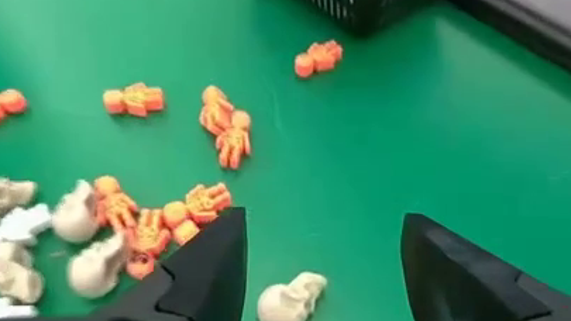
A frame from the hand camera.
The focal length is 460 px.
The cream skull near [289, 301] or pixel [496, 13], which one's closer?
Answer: cream skull near [289, 301]
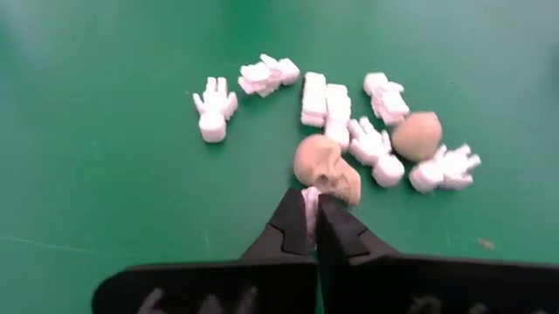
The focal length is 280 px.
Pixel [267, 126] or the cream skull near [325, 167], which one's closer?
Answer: cream skull near [325, 167]
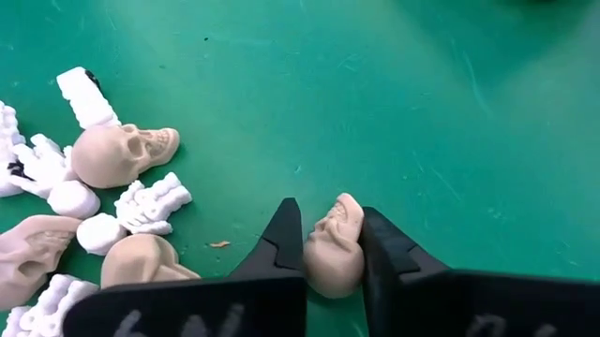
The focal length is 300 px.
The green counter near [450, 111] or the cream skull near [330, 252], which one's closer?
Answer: cream skull
